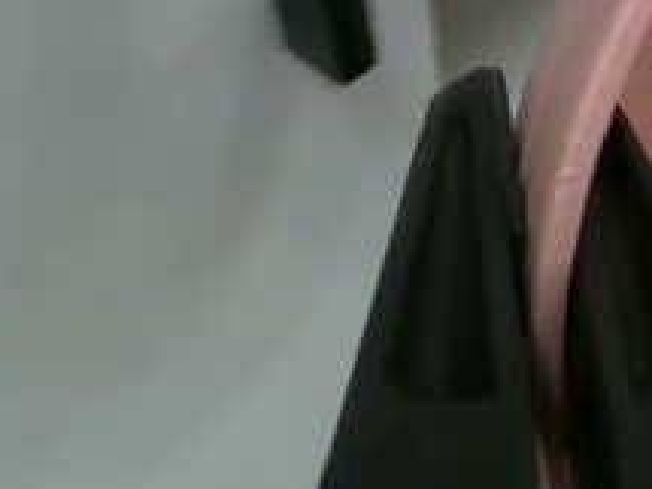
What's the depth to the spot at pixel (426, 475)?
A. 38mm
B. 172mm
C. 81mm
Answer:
C
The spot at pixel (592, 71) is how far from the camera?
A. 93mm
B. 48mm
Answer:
A
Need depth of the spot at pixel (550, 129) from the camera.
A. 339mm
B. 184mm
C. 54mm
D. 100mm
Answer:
D
